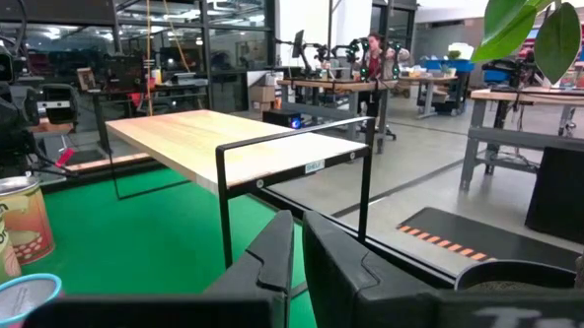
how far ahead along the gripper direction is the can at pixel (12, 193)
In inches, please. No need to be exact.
Roughly 10 inches.

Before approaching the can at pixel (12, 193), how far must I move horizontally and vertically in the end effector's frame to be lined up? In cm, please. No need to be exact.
Left 32 centimetres, down 10 centimetres.

